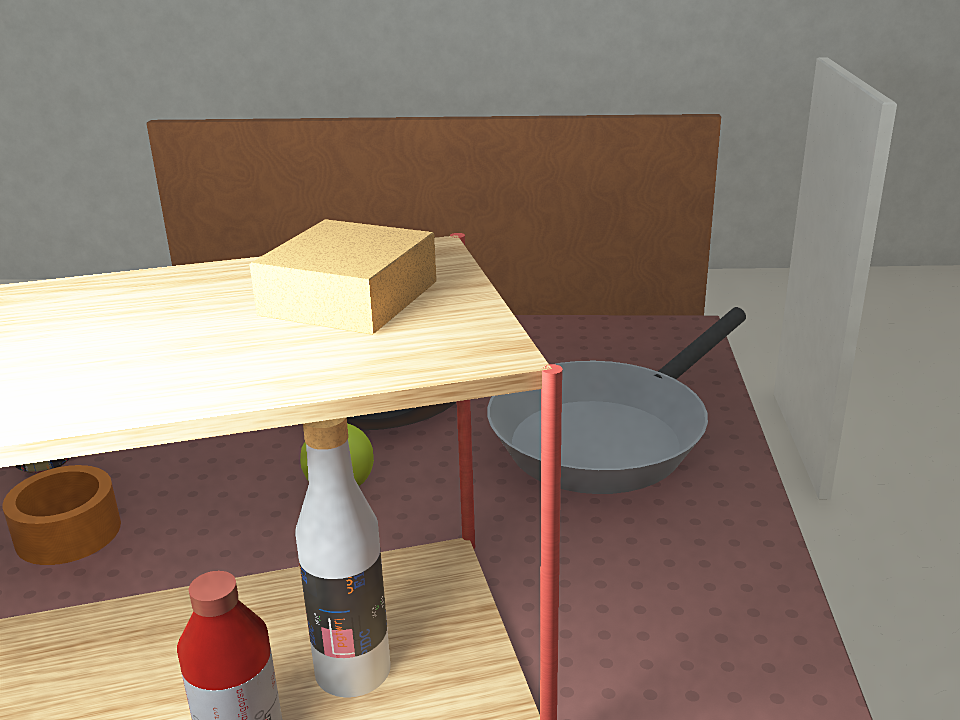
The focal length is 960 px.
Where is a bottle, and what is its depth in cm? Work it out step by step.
Pixel: (341, 569)
Opposite edges: (299, 563), (380, 553)
Size in the image = sqrt((380 - 299)**2 + (563 - 553)**2) = 82 px
True size ~ 5.9 cm
Depth = focal length * true size / size in the image = 960 * 5.9 / 82 = 69.1 cm
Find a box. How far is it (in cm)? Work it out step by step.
Pixel: (344, 275)
Opposite edges: (250, 265), (430, 286)
Size in the image = sqrt((430 - 250)**2 + (286 - 265)**2) = 181 px
True size ~ 12.4 cm
Depth = focal length * true size / size in the image = 960 * 12.4 / 181 = 65.8 cm
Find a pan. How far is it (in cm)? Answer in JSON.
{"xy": [613, 419], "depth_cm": 111.7}
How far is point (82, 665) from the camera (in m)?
0.774
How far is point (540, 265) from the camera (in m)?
1.556
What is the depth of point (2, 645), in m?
0.797
